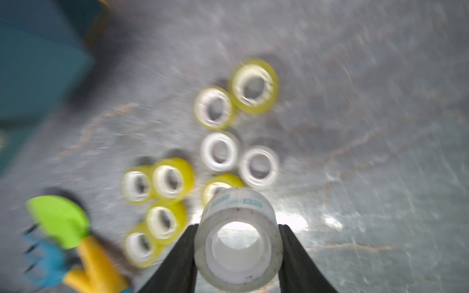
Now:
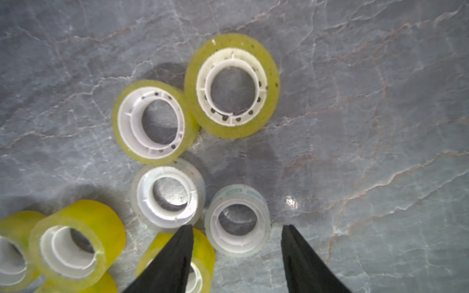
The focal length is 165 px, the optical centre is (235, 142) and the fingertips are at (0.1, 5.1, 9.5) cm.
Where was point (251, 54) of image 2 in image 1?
[262, 68]
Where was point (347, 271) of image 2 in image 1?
[342, 211]
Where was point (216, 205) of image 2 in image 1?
[246, 156]
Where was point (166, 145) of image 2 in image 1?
[219, 121]
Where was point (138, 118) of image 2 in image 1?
[205, 107]
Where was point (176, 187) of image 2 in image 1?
[223, 148]
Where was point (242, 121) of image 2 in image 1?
[258, 103]
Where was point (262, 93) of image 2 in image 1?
[269, 88]
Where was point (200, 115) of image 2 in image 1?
[237, 101]
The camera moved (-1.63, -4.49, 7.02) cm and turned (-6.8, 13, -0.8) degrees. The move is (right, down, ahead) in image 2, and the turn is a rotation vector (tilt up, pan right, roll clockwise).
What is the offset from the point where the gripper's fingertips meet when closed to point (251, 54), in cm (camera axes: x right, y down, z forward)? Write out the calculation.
Same point in image 1: (262, 68)
Lens distortion: small
Without the rotation = (262, 68) rotated by (6.8, -13, 0.8) degrees = (226, 44)
Disparity in x = 226 - 251 = -25 px
Pixels from centre = 226 - 235 = -9 px
Depth = (focal length * move right - pixels from centre * move ahead) / disparity = (165 * (-1.63) - (-9) * 7.02) / (-25) = (-268.95 - (-63.18)) / (-25) = -205.77 / (-25) = 8.2 cm
Right of the camera ≈ 0.8 cm
Down from the camera ≈ -4.1 cm
From the fingertips = (right, down, depth) - fingertips = (0.8, -4.1, 8.2) - (0.1, 5.1, 9.5) = (0.7, -9.2, -1.3) cm
Between the fingers? no
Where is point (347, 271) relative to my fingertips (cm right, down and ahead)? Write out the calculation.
Same point in image 1: (342, 211)
Lens distortion: small
Without the rotation = (342, 211) rotated by (6.8, -13, 0.8) degrees = (291, 184)
Disparity in y = 184 - 271 = -87 px
Pixels from centre = 184 - 142 = 42 px
Depth = (focal length * move down - pixels from centre * move ahead) / disparity = (165 * (-4.49) - 42 * 7.02) / (-87) = (-740.85 - 294.84) / (-87) = -1035.69 / (-87) = 11.9 cm
Right of the camera ≈ 8.1 cm
Down from the camera ≈ 8.7 cm
From the fingertips = (right, down, depth) - fingertips = (8.1, 8.7, 11.9) - (0.1, 5.1, 9.5) = (8.0, 3.6, 2.4) cm
Between the fingers? no
